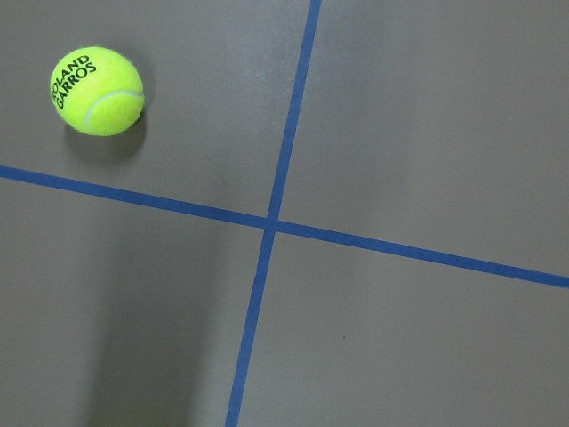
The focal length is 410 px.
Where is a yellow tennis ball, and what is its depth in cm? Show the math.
Pixel: (98, 91)
Edges: (91, 47), (103, 135)
Span in the image = √((103 − 91)² + (135 − 47)²) = 89 px
Physical span ≈ 6.5 cm
Distance from the camera = focal length × physical span / span in the image = 410 × 6.5 / 89 = 29.9 cm
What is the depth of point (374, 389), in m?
0.350
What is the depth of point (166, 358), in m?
0.343
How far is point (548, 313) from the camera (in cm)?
36.6
